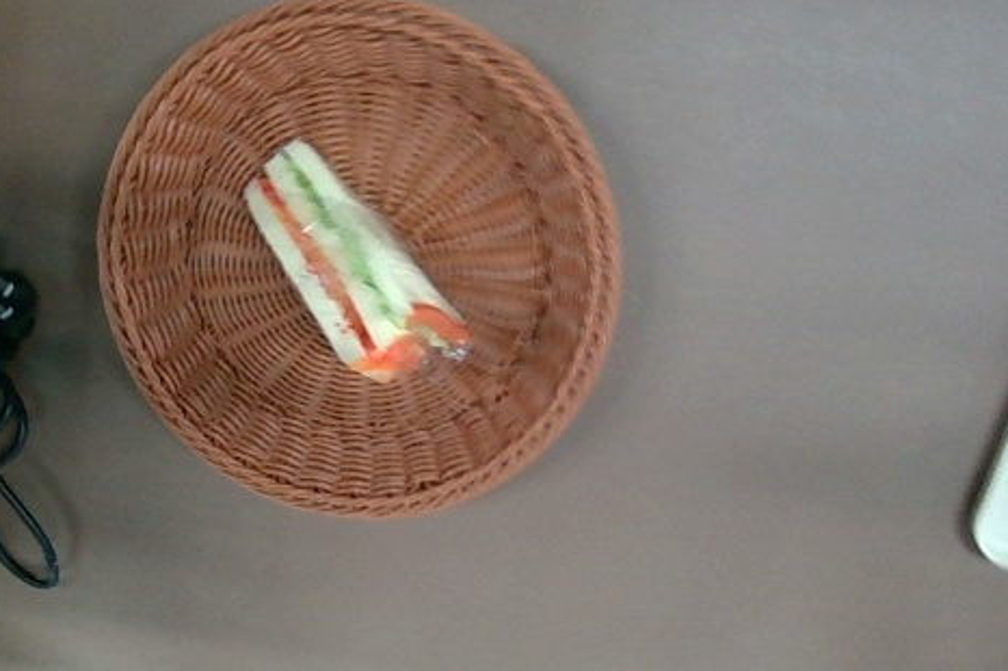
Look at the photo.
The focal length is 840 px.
If you put the sandwich next to the basket at (x=213, y=420) on a table, which would be longer?
the basket
Relative to the basket at (x=213, y=420), where is the sandwich at (x=355, y=265) along the camera's left/right, up/down and forward/back axes?
0.098 meters right, 0.080 meters up and 0.096 meters back
